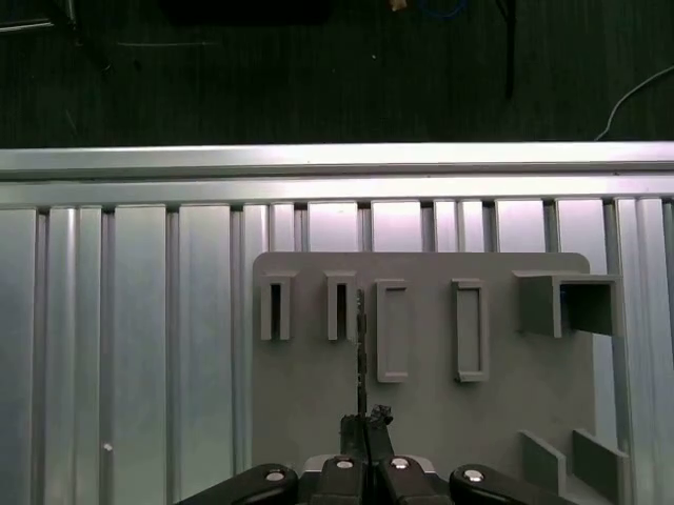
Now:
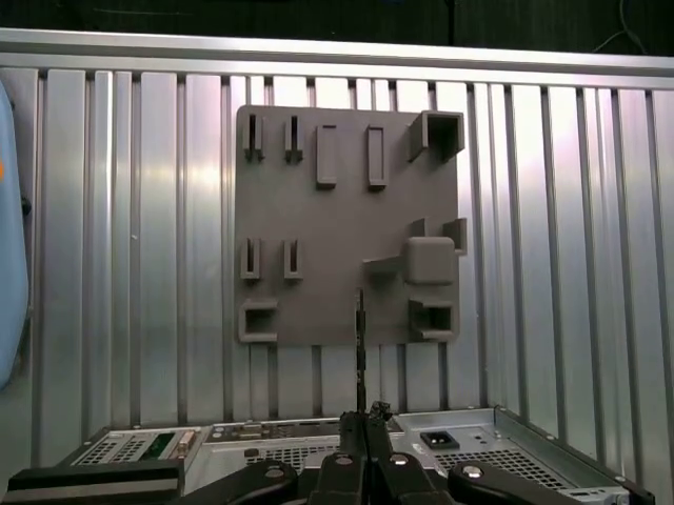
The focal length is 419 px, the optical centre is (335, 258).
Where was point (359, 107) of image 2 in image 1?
[439, 245]
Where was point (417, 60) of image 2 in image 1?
[524, 166]
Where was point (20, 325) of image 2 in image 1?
out of view
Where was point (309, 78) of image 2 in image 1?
[361, 202]
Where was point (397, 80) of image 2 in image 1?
[496, 199]
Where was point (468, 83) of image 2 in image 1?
[605, 198]
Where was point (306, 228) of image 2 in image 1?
hidden
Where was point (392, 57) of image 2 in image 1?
[486, 164]
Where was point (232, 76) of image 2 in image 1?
[246, 204]
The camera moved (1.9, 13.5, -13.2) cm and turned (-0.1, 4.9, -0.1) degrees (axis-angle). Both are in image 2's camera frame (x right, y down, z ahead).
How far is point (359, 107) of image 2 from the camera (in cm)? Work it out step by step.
In image 1: (439, 245)
Lens distortion: small
Without the rotation = (439, 245) rotated by (0.1, -4.9, 0.1) degrees = (402, 245)
Shift in y = 245 - 107 = 138 px
Pixels from centre = 245 - 258 = -13 px
Depth = (focal length * move down - pixels from centre * move ahead) / shift = (419 * 13.5 - (-13) * (-13.2)) / 138 = (5656.5 - 171.6) / 138 = 5484.9 / 138 = 39.7 cm
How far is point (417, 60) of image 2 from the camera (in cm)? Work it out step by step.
In image 1: (524, 166)
Lens distortion: small
Without the rotation = (524, 166) rotated by (0.1, -4.9, 0.1) degrees = (483, 169)
Shift in y = 169 - 60 = 109 px
Pixels from centre = 169 - 258 = -89 px
Depth = (focal length * move down - pixels from centre * move ahead) / shift = (419 * 13.5 - (-89) * (-13.2)) / 109 = (5656.5 - 1174.8) / 109 = 4481.7 / 109 = 41.1 cm
